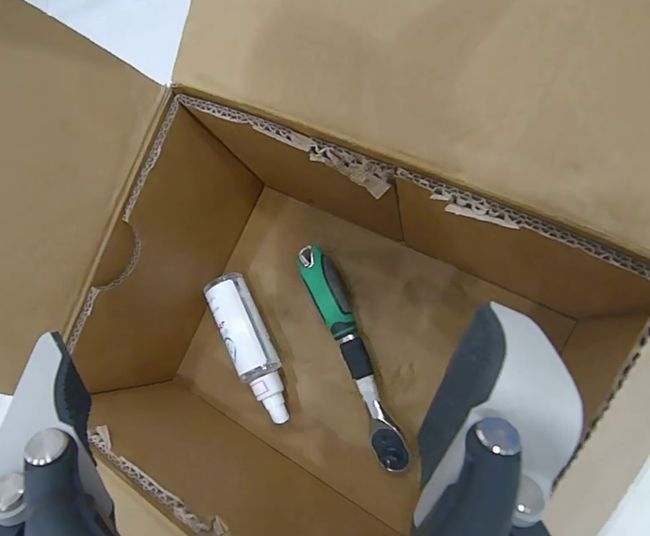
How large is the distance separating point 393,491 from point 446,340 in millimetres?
137

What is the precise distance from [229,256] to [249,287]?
0.130 ft

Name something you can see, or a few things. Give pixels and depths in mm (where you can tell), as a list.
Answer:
- box (429,58)
- green-handled ratchet wrench (345,346)
- white spray bottle (243,346): 362 mm

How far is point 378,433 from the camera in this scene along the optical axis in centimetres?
33.5

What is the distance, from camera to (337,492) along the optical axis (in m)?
0.354

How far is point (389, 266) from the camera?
37.1cm

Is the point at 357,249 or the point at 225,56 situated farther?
the point at 357,249

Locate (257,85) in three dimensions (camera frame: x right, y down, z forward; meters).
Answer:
(-0.042, -0.104, 0.244)

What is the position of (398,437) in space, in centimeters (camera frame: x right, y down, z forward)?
(5.7, 14.6, 33.5)

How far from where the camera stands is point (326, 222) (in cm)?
39.3

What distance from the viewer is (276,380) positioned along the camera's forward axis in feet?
1.204

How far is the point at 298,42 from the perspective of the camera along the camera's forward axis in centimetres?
23.7

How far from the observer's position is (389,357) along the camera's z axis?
0.360 meters

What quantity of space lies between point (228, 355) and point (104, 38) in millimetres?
1467

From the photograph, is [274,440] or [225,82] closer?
[225,82]

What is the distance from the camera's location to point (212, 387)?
399 mm

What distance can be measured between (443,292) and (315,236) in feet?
0.413
